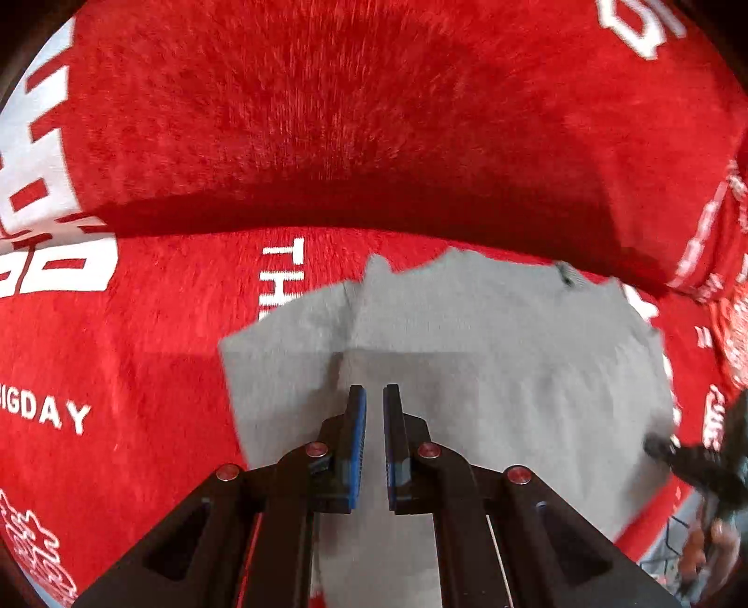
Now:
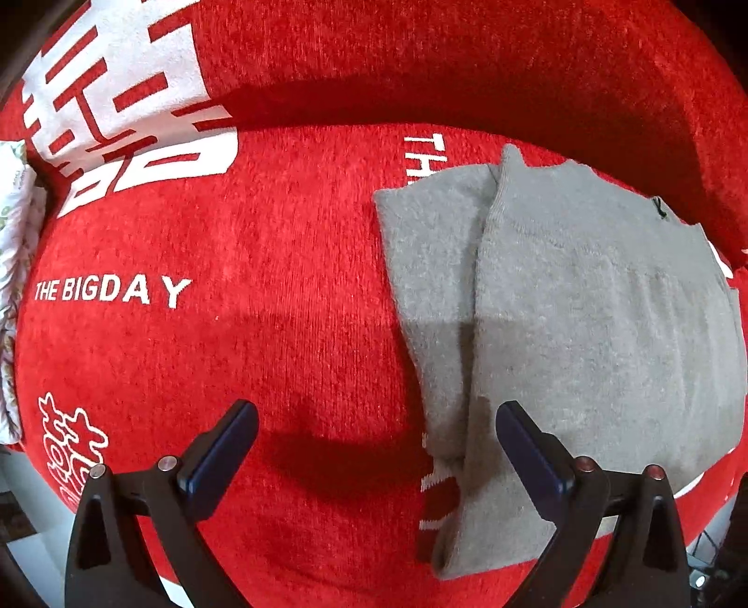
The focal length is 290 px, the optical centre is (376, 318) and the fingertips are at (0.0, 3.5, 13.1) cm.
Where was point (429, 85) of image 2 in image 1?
[280, 190]
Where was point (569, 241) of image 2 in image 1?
[434, 367]
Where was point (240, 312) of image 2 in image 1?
[131, 446]
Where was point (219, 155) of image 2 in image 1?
[101, 266]
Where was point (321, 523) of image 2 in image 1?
out of view
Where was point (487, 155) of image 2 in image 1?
[351, 261]
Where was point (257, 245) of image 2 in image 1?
[135, 380]
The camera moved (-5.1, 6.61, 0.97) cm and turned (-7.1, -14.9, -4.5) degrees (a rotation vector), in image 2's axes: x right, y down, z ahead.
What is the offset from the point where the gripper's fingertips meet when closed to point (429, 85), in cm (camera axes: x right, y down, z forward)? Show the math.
In image 1: (280, 190)
Lens distortion: too large to triangulate
Depth by eye ≈ 16.4 cm
Right of the camera ≈ 4.0 cm
Down from the camera ≈ -17.7 cm
From the fingertips = (right, down, depth) - fingertips = (4.0, -17.7, 16.4) - (0.0, 3.5, 13.1) = (4.0, -21.2, 3.3) cm
If I closed now, would that point be between the fingertips? no
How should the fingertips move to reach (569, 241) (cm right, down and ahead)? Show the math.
In image 1: (434, 367)
Lens distortion: too large to triangulate
Depth by eye ≈ 17.0 cm
Right of the camera ≈ 14.0 cm
Down from the camera ≈ -5.6 cm
From the fingertips = (right, down, depth) - fingertips = (14.0, -5.6, 17.0) - (0.0, 3.5, 13.1) = (14.0, -9.1, 3.9) cm
If I closed now, would that point be between the fingertips? no
